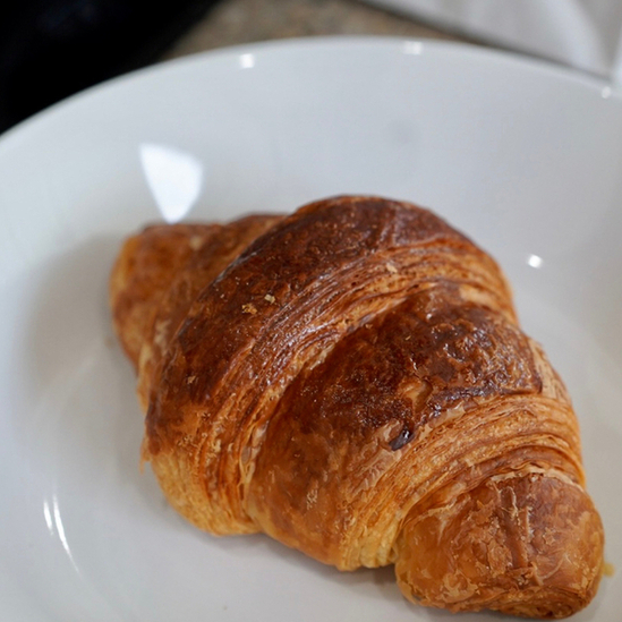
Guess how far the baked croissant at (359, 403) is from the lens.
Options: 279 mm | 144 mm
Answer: 279 mm
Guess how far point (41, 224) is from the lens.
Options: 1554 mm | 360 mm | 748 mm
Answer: 360 mm
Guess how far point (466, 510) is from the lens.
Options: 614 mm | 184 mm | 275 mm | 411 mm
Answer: 275 mm
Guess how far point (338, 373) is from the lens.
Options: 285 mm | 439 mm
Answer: 285 mm
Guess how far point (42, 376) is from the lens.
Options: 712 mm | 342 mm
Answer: 342 mm
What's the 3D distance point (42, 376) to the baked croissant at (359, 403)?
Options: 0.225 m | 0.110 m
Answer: 0.110 m
